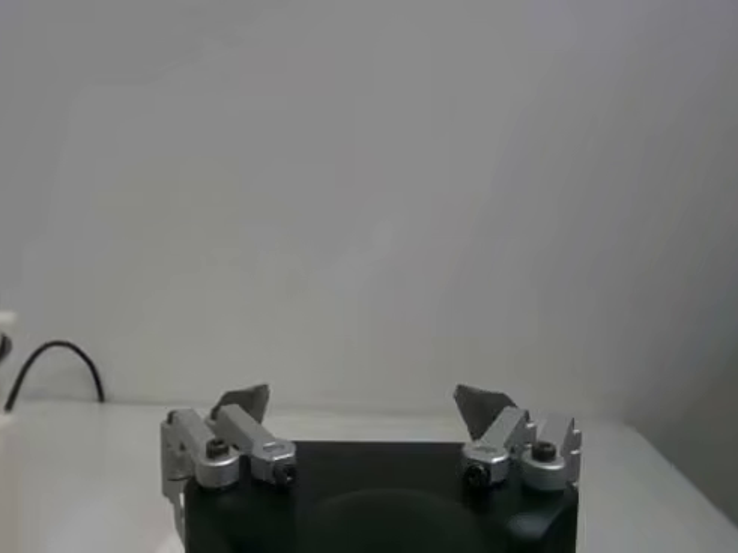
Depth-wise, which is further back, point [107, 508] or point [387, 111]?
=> point [387, 111]
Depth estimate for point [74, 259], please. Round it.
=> roughly 58 cm
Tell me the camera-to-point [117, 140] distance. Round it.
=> roughly 56 cm
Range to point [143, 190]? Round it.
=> roughly 56 cm
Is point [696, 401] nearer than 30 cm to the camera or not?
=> no
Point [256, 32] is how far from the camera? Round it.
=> roughly 52 cm
